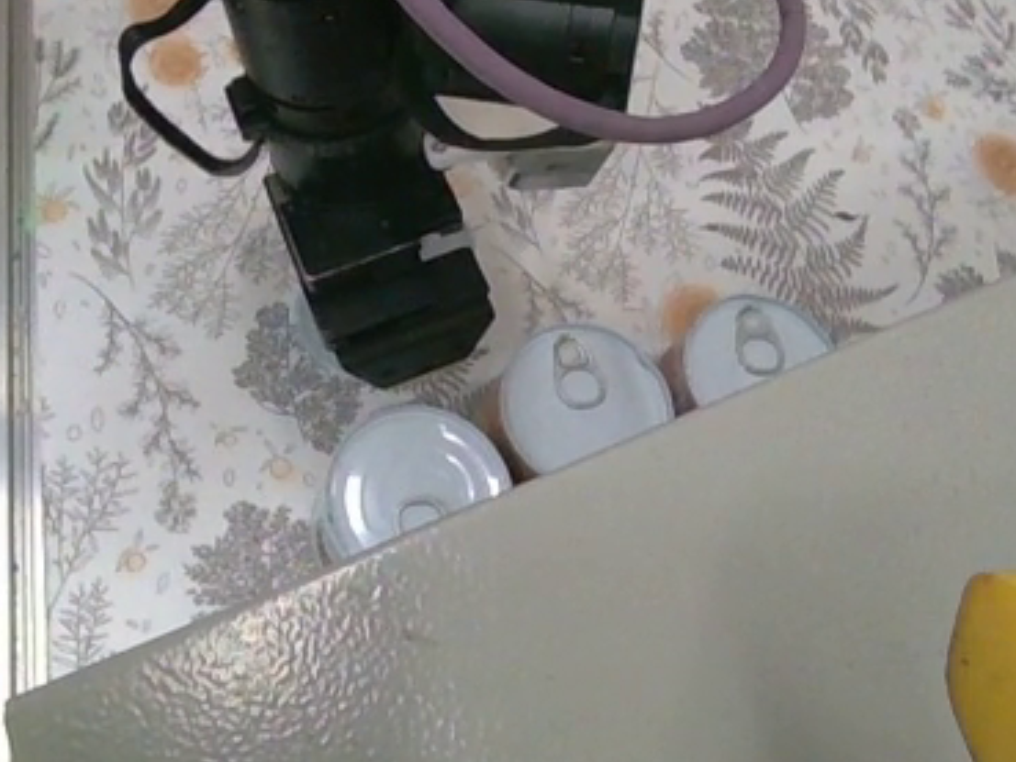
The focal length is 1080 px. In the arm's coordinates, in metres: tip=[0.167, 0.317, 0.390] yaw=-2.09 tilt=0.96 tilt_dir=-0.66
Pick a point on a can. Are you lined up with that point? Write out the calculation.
Can: at (414, 463)
Where the gripper would land if it went straight down: (375, 667)
Error right in the picture ≈ 0.063 m
Error up in the picture ≈ 0.110 m
Picture right, in the arm's axes = (cos(yaw), sin(yaw)) = (cos(-2.09), sin(-2.09)) = (-0.496, -0.868)
Picture up, in the arm's axes = (-sin(yaw), cos(yaw)) = (0.868, -0.496)
Move = error right · picture right + error up · picture up = 0.063 · (-0.496, -0.868) + 0.110 · (0.868, -0.496) = (0.064, -0.109) m
Target = tip + move = (0.167, 0.317) + (0.064, -0.109) = (0.231, 0.208) m
Length of the move = √(0.064² + (-0.109)²) = 0.126 m
Lined up (within 0.02 m)? 0.126 ≥ 0.02, so no
